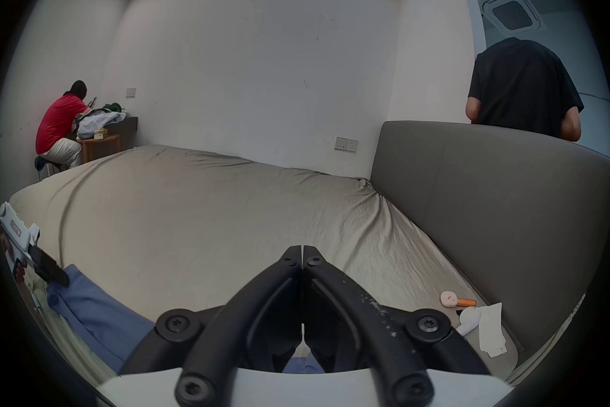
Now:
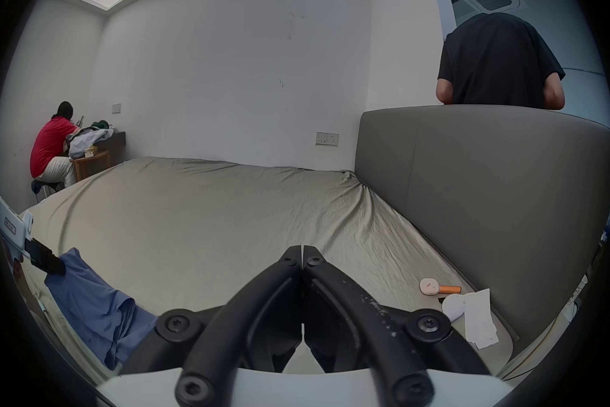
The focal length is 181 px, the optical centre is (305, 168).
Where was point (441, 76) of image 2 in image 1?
[471, 94]
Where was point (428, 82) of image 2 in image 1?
[456, 98]
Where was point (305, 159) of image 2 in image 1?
[322, 163]
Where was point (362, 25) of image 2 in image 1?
[389, 33]
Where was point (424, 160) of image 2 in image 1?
[448, 176]
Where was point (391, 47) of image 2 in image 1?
[418, 59]
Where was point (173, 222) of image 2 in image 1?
[188, 218]
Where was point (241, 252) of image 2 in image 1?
[265, 257]
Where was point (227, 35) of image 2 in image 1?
[253, 29]
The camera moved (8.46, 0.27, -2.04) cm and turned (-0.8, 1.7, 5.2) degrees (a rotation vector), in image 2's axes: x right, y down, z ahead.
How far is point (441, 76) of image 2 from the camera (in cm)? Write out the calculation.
In image 1: (471, 94)
Lens distortion: too large to triangulate
Depth: about 49.7 cm
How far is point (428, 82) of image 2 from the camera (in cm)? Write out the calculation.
In image 1: (456, 98)
Lens distortion: too large to triangulate
Depth: about 64.5 cm
